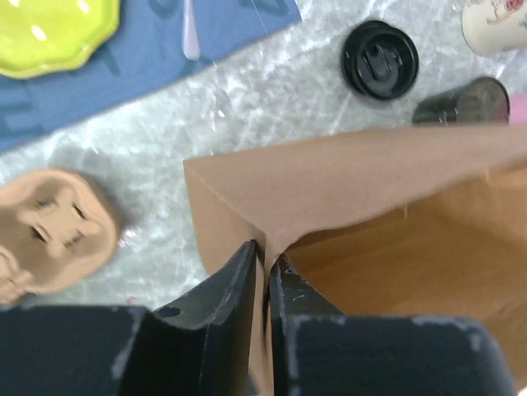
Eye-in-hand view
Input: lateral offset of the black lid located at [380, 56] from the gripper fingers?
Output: right by 132mm
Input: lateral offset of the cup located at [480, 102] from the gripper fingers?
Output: right by 253mm
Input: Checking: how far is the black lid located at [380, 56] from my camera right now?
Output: about 425mm
